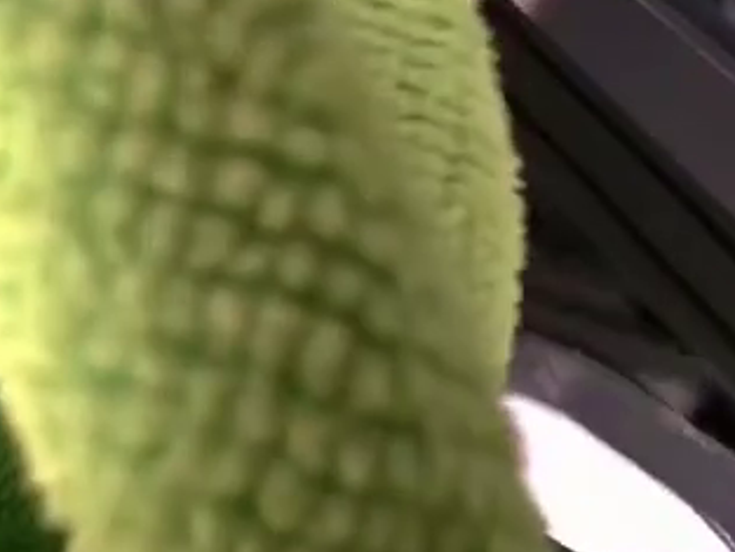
| depth of the surface at (592, 339) | 16.0 cm |
| the surface at (557, 245) z distance from camera | 16.9 cm |
| the surface at (733, 240) distance from viewpoint | 17.7 cm |
| range to the surface at (639, 167) | 18.2 cm |
